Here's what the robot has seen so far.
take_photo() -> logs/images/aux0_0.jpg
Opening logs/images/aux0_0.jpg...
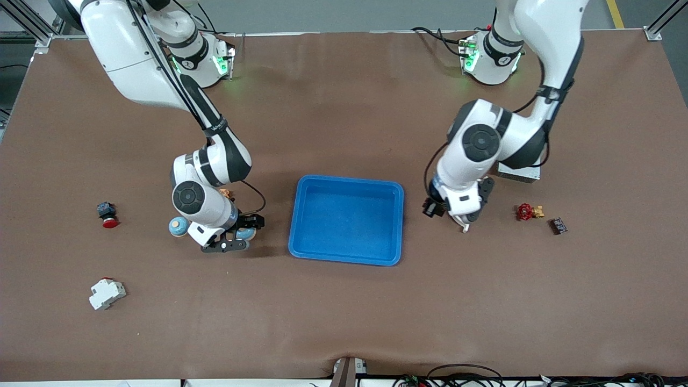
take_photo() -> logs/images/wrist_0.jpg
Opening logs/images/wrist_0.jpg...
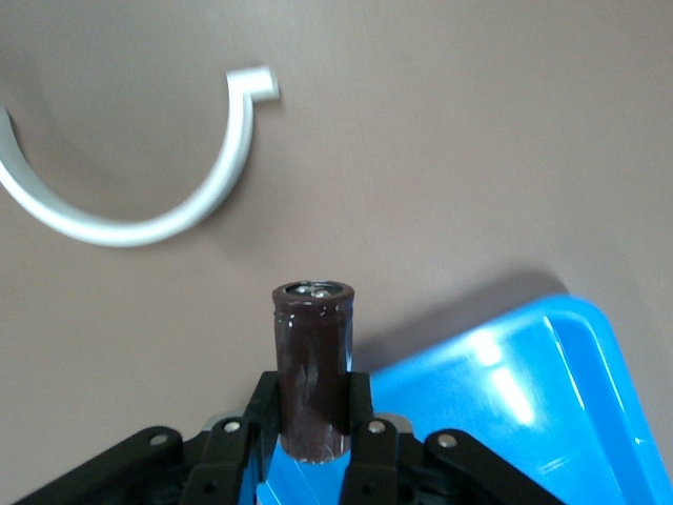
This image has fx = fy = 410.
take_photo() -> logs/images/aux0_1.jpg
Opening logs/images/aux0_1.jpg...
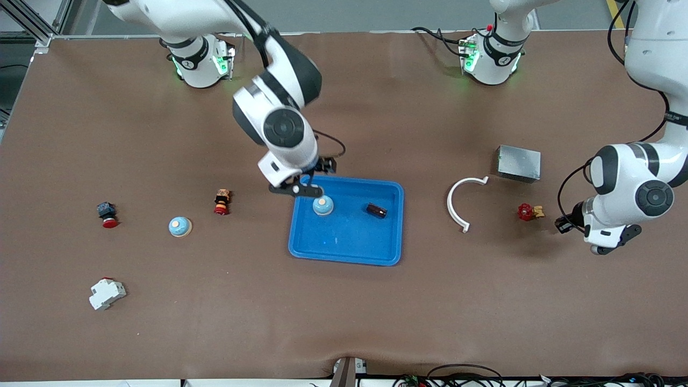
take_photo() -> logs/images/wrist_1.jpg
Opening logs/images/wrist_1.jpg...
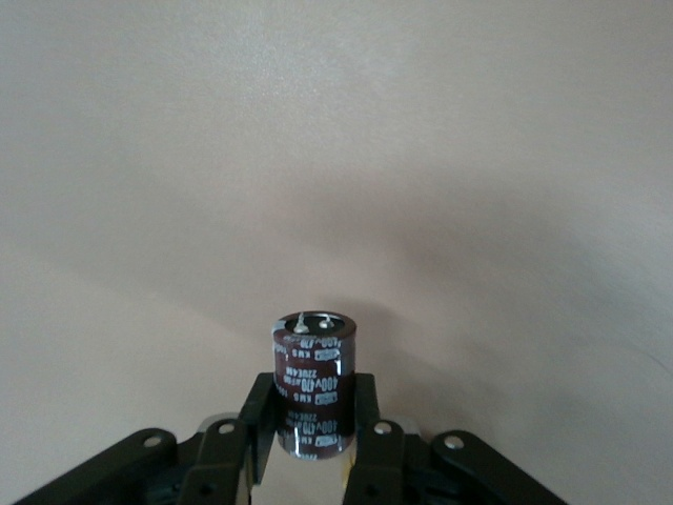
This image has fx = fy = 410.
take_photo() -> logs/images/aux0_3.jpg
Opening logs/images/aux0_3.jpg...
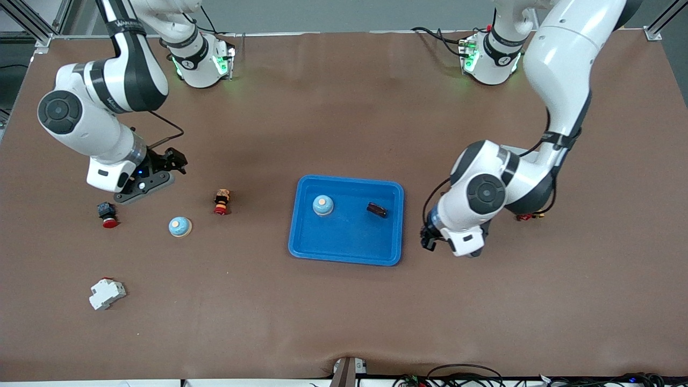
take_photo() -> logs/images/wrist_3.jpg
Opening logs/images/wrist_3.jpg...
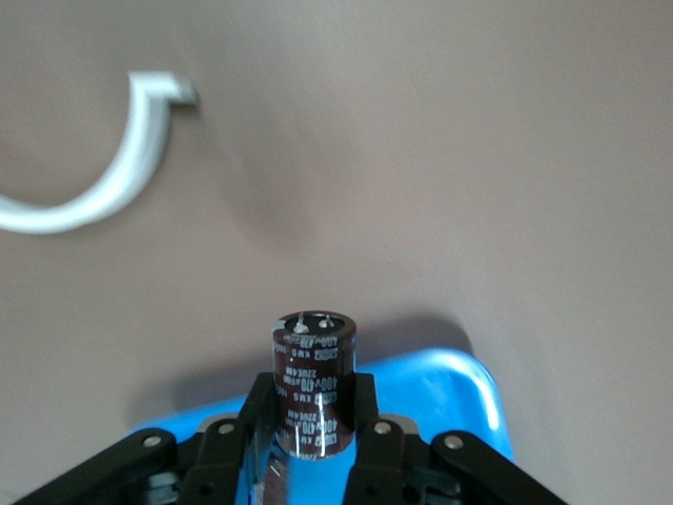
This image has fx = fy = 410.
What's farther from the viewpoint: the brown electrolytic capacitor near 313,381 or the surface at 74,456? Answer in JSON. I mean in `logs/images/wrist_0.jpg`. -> {"value": "surface at 74,456"}
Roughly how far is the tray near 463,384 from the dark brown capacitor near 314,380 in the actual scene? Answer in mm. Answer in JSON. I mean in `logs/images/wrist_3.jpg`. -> {"value_mm": 170}
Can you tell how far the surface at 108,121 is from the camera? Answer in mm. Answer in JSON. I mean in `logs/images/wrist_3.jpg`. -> {"value_mm": 254}
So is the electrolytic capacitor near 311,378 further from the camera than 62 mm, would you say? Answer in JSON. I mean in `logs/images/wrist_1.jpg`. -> {"value": true}
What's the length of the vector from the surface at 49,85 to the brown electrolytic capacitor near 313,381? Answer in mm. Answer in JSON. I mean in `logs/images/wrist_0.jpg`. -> {"value_mm": 260}
